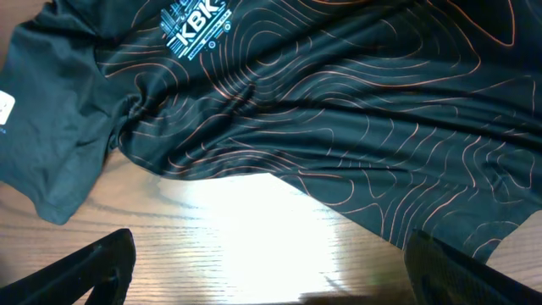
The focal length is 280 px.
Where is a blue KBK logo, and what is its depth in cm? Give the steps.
Location: (195, 24)
Edge pixels: (163, 30), (229, 30)
Size in pixels = 229 - 163 = 66 px
Real size ≈ 6.6 cm
Distance = focal length × real size / size in pixels = 280 × 6.6 / 66 = 28.0 cm
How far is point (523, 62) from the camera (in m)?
0.264
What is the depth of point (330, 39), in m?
0.268
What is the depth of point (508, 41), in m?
0.263
